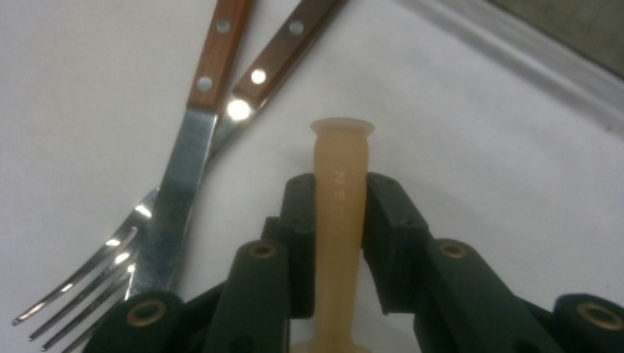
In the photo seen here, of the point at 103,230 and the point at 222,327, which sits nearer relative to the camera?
the point at 222,327

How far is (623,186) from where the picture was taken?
0.419 ft

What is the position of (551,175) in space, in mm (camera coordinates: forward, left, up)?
(129, -97, 0)

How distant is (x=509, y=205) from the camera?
127 mm

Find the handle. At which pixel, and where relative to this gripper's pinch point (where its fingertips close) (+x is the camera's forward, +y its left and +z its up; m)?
(339, 214), offset (-0.029, 0.002, -0.003)

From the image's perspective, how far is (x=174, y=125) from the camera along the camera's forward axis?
13.5 cm

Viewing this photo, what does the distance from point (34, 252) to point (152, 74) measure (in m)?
0.085

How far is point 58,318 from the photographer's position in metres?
0.118

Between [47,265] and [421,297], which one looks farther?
[47,265]

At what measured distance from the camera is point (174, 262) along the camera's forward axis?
11.4cm

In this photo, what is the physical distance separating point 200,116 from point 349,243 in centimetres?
8.0

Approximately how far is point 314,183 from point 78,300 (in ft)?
0.339

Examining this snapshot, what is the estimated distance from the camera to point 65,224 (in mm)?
125

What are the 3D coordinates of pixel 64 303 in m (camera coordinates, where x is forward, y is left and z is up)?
(0.119, 0.092, -0.048)

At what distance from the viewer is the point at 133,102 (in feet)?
0.449

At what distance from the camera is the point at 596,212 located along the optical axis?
4.94 inches

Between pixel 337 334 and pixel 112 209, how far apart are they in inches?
3.97
